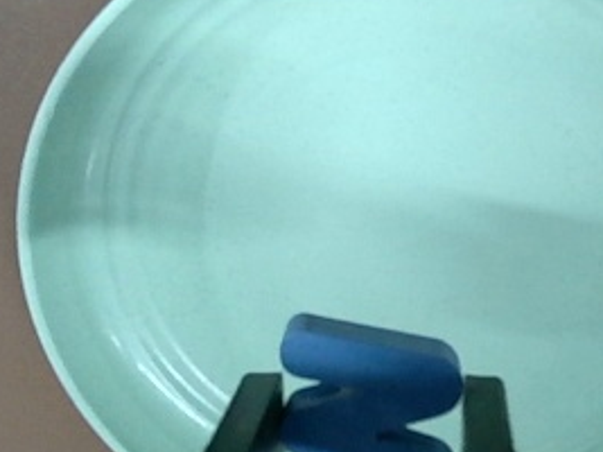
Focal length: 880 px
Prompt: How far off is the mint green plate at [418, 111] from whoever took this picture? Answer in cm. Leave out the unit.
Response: 22.2

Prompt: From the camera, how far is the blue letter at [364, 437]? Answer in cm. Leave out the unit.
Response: 15.0

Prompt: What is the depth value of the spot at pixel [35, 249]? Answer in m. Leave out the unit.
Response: 0.234

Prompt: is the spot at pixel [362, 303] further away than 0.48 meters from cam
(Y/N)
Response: N

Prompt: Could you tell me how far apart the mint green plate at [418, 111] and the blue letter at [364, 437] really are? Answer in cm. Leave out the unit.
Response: 9.8

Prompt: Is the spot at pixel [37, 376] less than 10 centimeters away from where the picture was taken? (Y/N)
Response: N

